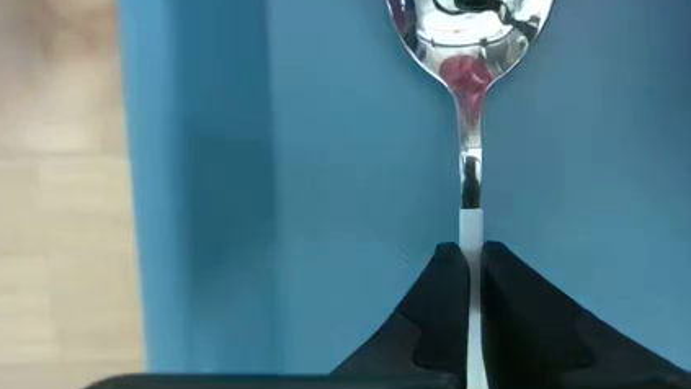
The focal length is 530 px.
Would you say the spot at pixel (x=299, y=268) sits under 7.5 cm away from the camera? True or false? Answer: False
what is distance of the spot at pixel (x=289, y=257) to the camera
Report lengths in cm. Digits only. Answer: 13.1
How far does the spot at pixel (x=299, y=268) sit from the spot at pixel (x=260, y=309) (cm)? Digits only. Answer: 1.4
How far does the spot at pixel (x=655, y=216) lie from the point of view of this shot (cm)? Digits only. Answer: 12.0
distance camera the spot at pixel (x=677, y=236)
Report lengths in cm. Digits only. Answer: 12.0
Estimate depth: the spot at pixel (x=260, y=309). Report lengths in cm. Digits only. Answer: 13.3
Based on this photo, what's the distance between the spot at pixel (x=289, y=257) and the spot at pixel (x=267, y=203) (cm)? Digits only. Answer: 1.4
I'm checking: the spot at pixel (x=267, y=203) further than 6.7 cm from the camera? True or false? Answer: True
